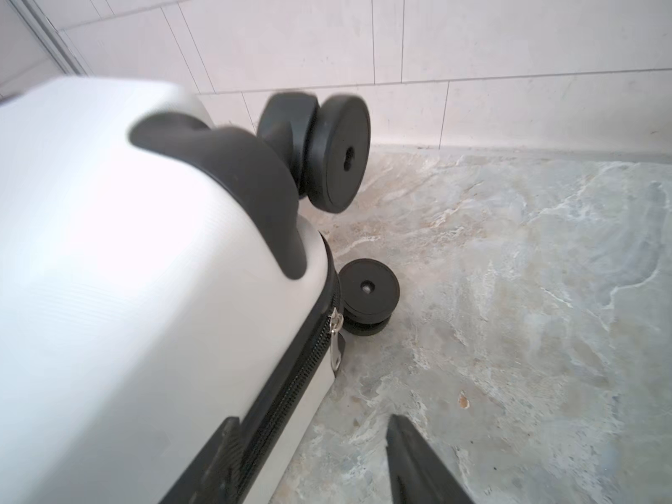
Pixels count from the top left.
The spot at pixel (428,212) and the spot at pixel (77,239) differ in depth, and the closer of them is the spot at pixel (77,239).
The distance between the lens and the spot at pixel (560,49) is 12.9 inches.
The spot at pixel (287,373) is at a depth of 5.8 inches.
